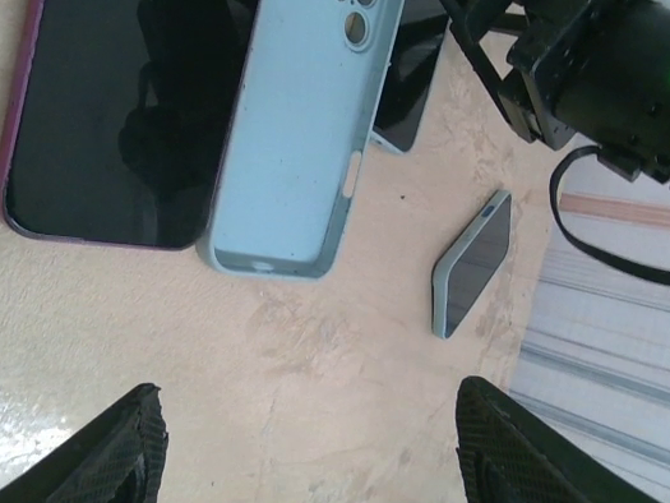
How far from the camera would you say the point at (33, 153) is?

12.6 cm

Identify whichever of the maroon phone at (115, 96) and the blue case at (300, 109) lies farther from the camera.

the blue case

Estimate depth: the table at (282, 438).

26.8 cm

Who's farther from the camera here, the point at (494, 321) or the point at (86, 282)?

the point at (494, 321)

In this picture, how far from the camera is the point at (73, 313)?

15.3 cm

